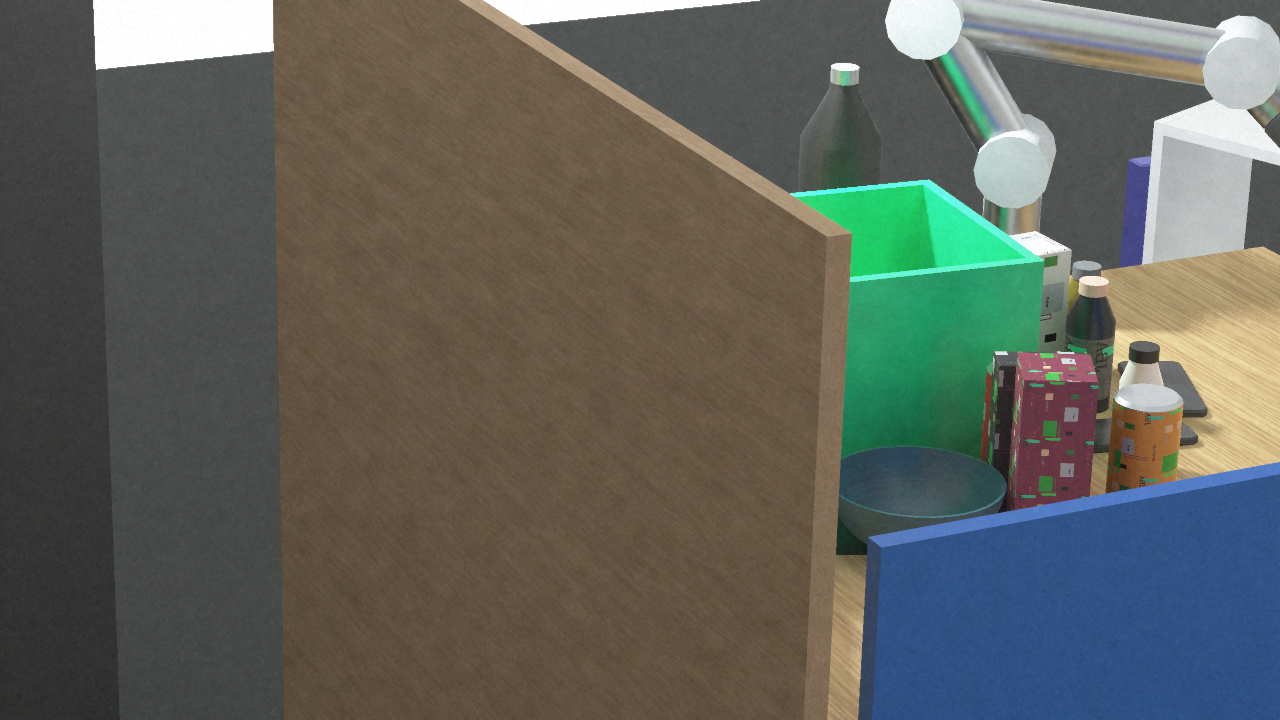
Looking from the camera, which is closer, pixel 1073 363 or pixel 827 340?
pixel 827 340

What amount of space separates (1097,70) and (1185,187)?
3572 millimetres

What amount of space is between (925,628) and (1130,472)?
0.751m

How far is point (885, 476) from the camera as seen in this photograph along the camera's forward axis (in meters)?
3.151

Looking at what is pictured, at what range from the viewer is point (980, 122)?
11.737ft

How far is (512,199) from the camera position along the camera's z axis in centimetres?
278.1

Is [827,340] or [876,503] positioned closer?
[827,340]

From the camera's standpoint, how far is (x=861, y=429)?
3.184 m

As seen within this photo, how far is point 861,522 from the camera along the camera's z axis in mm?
3029

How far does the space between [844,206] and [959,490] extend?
15.00 inches

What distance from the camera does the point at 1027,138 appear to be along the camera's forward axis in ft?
11.699

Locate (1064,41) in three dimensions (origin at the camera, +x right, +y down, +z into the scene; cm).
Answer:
(45.8, -34.4, 356.1)

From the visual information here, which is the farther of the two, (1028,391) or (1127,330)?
(1127,330)

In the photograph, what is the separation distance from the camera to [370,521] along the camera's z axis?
322.1cm

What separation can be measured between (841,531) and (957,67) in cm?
66.6

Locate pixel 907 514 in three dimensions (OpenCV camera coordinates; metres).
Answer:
(0.255, 0.147, 3.142)

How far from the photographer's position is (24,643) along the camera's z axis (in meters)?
4.204
